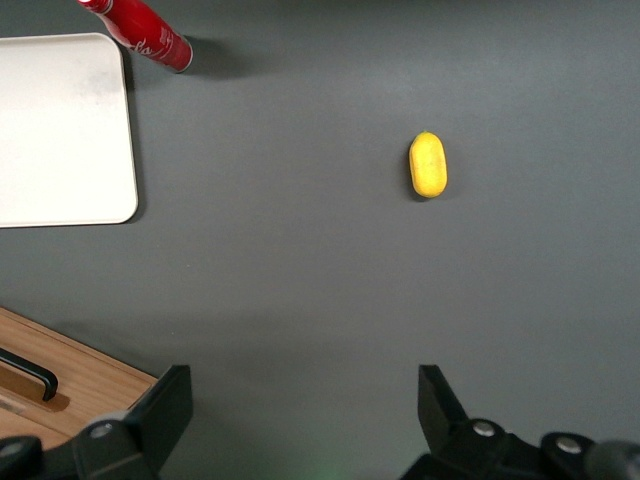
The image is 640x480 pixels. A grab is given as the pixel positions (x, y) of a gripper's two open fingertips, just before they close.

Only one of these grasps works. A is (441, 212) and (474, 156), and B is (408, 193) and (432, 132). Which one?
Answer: B

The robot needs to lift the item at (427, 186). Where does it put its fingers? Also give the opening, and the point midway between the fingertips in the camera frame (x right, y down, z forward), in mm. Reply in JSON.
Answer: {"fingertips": [[401, 170], [448, 161]], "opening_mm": 67, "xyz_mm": [140, -105, 538]}

